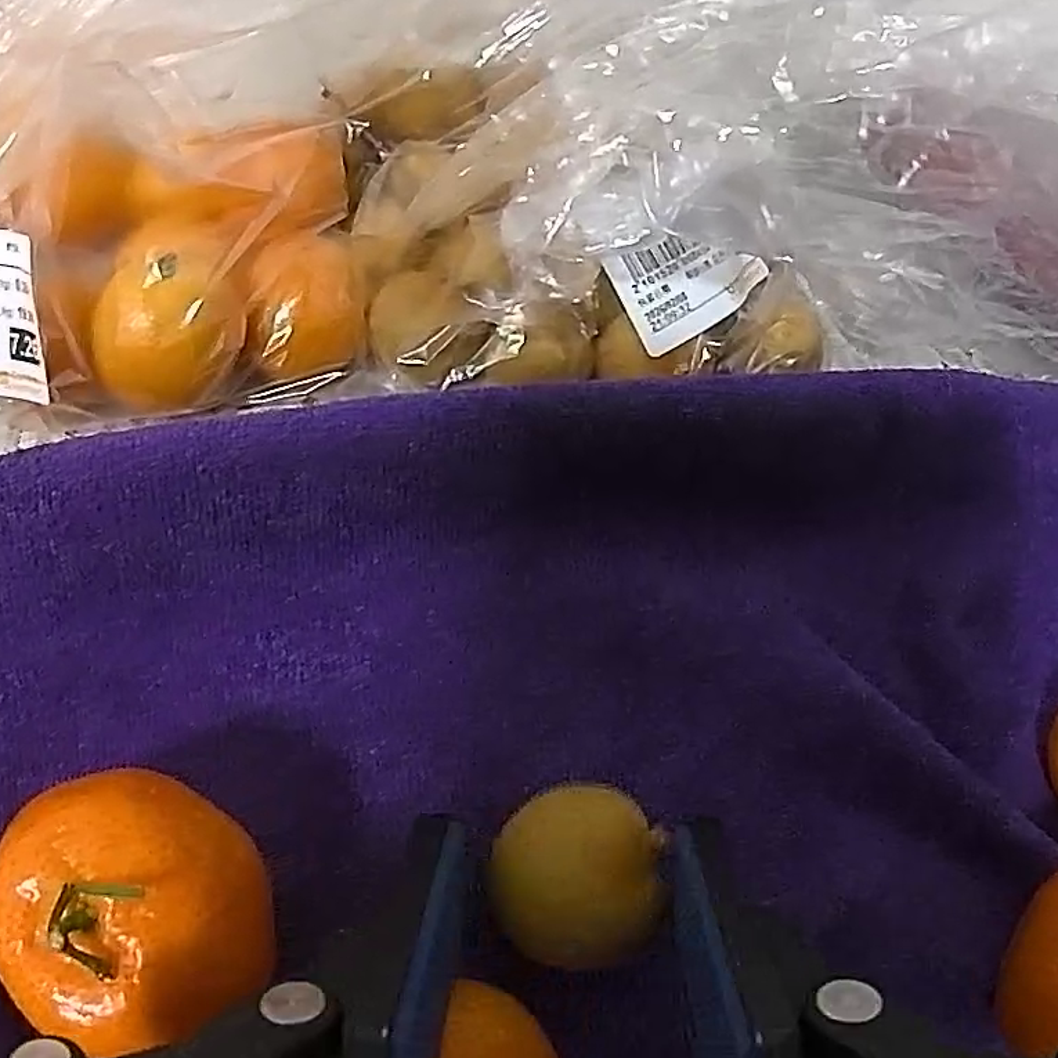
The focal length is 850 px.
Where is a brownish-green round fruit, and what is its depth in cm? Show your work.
Pixel: (578, 898)
Endpoints: (568, 784), (583, 970)
Size in the image = √((583 − 568)² + (970 − 784)²) = 187 px
True size ≈ 2.7 cm
Distance = focal length × true size / size in the image = 850 × 2.7 / 187 = 12.3 cm
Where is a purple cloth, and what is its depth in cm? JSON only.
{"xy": [808, 610], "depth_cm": 16.3}
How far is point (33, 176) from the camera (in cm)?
13.4
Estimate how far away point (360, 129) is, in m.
0.176
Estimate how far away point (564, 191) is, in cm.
14.5
